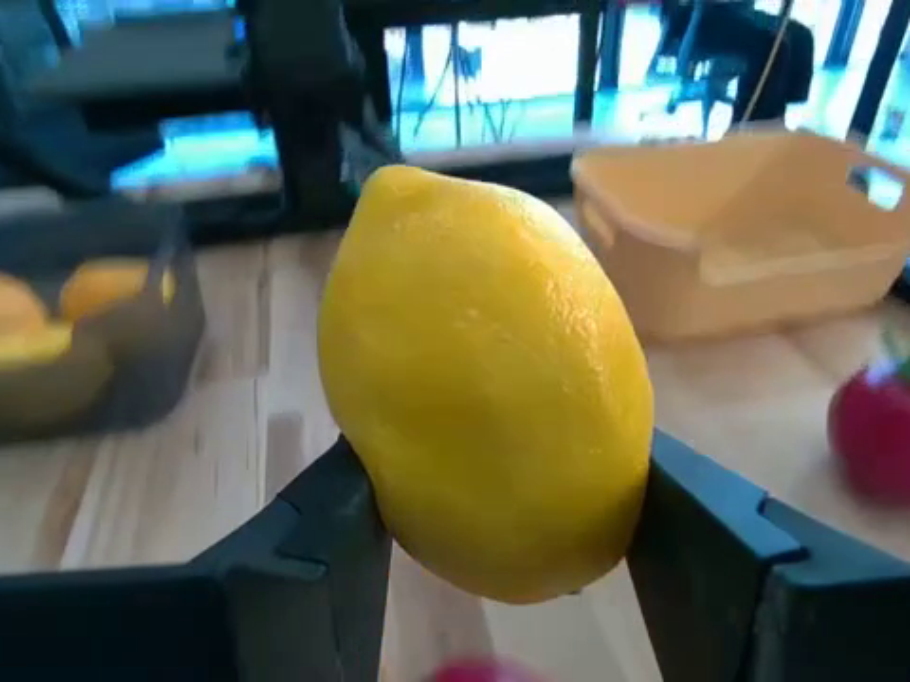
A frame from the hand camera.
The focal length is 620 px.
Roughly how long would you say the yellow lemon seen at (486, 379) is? Lengthwise, the yellow lemon seen at (486, 379) comes in at around 0.066 m.
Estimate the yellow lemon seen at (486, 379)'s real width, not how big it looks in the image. Side to side, the width of the yellow lemon seen at (486, 379) is about 0.042 m.
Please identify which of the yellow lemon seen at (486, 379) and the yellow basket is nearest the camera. Comparing the yellow lemon seen at (486, 379) with the yellow basket, the nearer to the camera is the yellow lemon.
